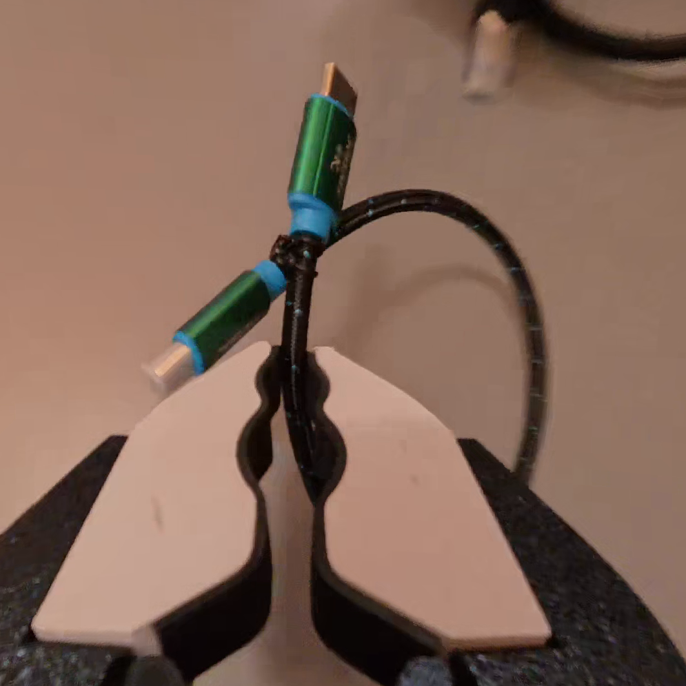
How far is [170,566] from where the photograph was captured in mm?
66

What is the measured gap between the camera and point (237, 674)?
7.07 inches

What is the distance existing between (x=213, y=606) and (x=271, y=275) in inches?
3.29

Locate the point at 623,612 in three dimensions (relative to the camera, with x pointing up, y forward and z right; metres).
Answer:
(-0.035, 0.066, 0.035)

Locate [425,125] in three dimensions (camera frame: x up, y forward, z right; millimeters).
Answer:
(99, 260, 36)

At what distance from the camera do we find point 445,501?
0.081 m

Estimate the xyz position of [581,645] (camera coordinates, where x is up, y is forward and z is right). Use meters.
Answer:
(-0.036, 0.062, 0.028)

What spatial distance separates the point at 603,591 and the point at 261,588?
0.150 ft

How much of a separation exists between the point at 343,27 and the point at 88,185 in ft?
0.475

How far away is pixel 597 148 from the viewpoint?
0.884ft

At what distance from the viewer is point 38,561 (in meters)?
0.065

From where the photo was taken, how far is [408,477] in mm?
85

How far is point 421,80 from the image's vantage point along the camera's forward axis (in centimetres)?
26.7

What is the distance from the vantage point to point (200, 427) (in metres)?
0.093

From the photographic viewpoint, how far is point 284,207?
0.239 m
